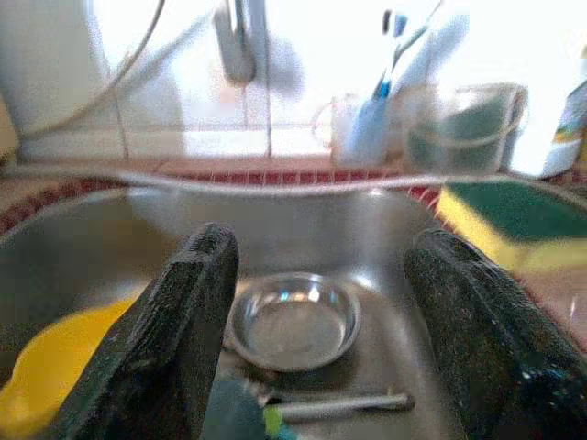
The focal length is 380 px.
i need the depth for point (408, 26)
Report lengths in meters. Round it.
0.34 meters
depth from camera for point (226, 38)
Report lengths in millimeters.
356 millimeters
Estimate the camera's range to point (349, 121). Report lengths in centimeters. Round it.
40 centimeters
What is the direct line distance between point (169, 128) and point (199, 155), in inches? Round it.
2 inches
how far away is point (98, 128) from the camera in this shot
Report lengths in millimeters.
464 millimeters
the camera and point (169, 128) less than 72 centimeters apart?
yes
